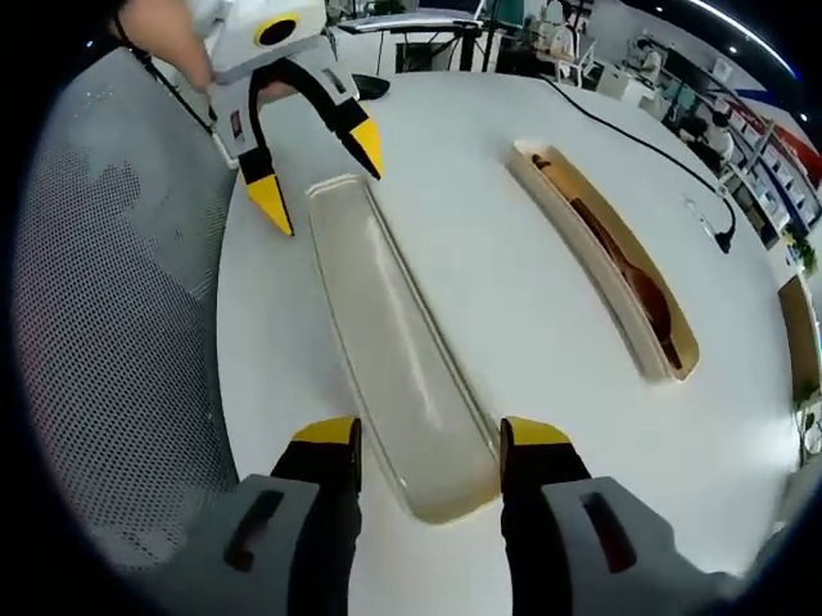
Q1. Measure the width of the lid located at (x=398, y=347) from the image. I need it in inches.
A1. 2.0in

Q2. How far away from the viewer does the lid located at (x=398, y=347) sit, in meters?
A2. 0.145m

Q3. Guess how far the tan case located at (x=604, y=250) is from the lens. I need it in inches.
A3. 6.0in

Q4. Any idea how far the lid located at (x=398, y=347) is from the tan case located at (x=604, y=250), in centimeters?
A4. 14.9cm

